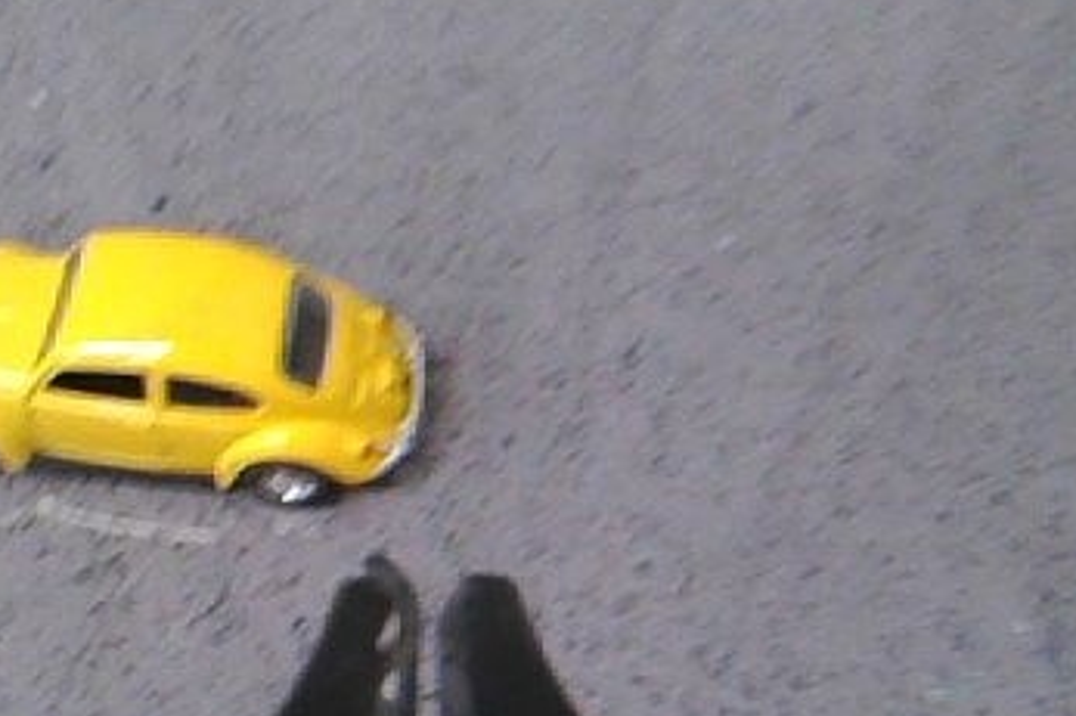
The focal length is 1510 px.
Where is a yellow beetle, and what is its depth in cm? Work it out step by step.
Position in the image: (178, 351)
Opposite edges: (141, 467), (165, 233)
Size in the image = sqrt((165 - 141)^2 + (467 - 233)^2) = 235 px
Physical size: about 4.8 cm
Distance from the camera = focal length * physical size / size in the image = 1510 * 4.8 / 235 = 30.8 cm
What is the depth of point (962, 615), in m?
0.303
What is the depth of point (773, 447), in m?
0.327
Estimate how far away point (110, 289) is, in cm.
30.1
